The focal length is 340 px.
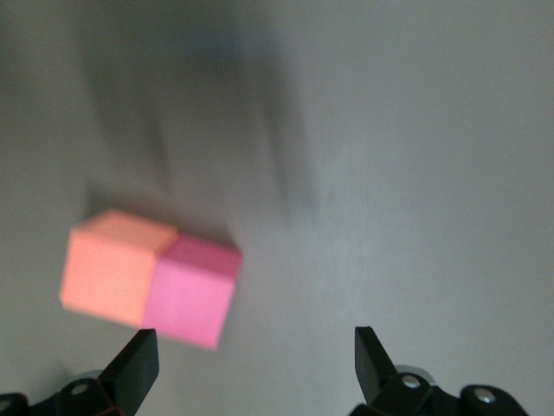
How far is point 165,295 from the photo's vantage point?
249mm

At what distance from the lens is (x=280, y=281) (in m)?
0.307

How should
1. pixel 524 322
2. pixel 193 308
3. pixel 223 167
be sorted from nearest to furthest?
pixel 193 308
pixel 223 167
pixel 524 322

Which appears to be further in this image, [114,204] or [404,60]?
[114,204]

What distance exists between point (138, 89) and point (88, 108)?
4.5cm

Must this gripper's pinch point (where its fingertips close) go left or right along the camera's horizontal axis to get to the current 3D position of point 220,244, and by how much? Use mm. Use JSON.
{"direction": "left", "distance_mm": 42}

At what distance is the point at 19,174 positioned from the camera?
0.944 feet

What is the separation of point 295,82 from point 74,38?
0.180 m

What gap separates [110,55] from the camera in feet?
0.874

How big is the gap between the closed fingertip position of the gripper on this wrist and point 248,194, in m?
0.147

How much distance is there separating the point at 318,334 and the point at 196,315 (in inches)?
4.97

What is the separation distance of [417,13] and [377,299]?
24.2 centimetres

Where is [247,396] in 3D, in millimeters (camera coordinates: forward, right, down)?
(335, -32, 188)

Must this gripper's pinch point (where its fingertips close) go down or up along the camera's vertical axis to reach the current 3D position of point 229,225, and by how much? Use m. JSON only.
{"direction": "up", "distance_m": 0.045}

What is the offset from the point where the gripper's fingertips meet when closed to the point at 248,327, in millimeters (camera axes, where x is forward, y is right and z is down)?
(154, -19, 52)

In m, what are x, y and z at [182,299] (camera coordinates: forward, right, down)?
(0.249, -0.072, 0.067)

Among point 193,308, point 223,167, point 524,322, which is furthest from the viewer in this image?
point 524,322

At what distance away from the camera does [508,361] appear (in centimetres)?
32.4

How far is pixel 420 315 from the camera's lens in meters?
0.314

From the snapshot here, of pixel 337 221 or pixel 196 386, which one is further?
pixel 196 386

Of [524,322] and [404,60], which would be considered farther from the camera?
[524,322]

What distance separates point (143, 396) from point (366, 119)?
242 millimetres

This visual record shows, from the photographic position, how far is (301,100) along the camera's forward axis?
27.3cm

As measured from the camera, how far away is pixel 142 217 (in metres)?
0.296

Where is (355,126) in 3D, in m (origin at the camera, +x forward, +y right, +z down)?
(0.277, 0.063, -0.069)

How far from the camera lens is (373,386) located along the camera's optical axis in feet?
0.390

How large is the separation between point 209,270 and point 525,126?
283 millimetres
